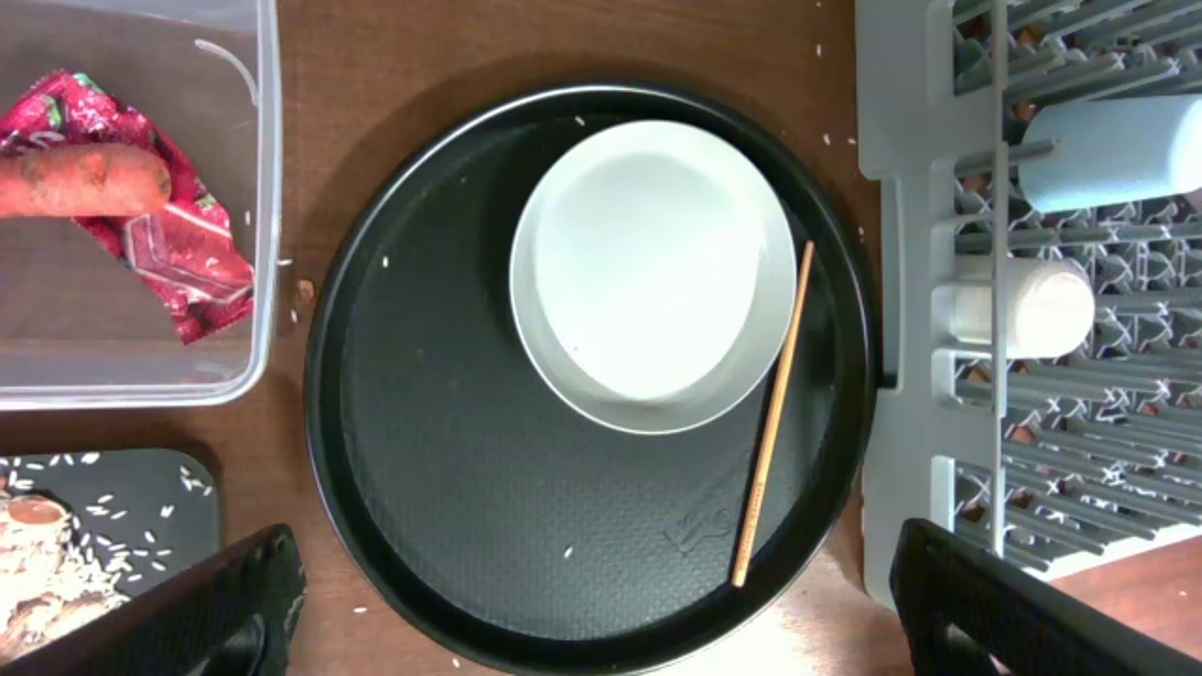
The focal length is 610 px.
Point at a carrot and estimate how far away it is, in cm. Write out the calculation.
Location: (102, 179)
Endpoints: (84, 146), (85, 215)
Apparent size = sqrt((85 - 84)**2 + (215 - 146)**2) = 69 px
Physical size ~ 3.0 cm
Depth = focal length * physical size / apparent size = 610 * 3.0 / 69 = 26.5 cm
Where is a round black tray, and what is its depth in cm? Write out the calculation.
Location: (536, 526)
Endpoints: (307, 378), (874, 378)
Apparent size = 874 - 307 = 567 px
Physical size ~ 35.9 cm
Depth = focal length * physical size / apparent size = 610 * 35.9 / 567 = 38.6 cm
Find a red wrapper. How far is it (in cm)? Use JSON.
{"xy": [173, 243], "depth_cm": 29.2}
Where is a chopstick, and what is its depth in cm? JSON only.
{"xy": [808, 256], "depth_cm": 41.4}
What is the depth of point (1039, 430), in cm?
49.1
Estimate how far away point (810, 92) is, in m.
0.416
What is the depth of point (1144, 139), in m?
0.367
